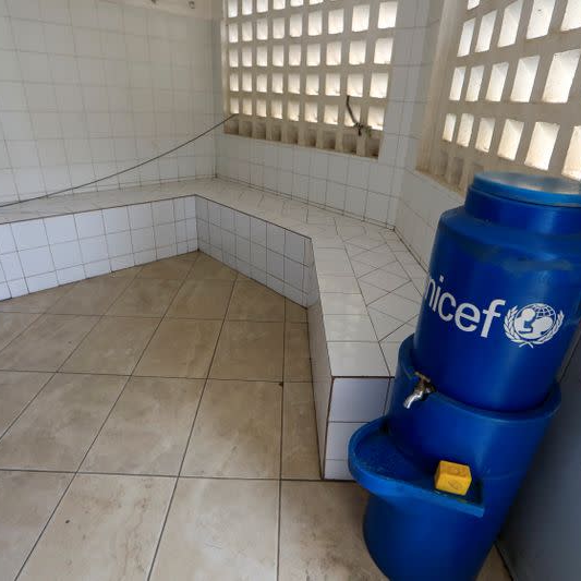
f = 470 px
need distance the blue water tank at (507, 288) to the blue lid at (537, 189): Roughly 24 centimeters.
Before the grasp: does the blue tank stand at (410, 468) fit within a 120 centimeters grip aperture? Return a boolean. True
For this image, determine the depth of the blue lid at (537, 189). Roughly 107 centimeters.
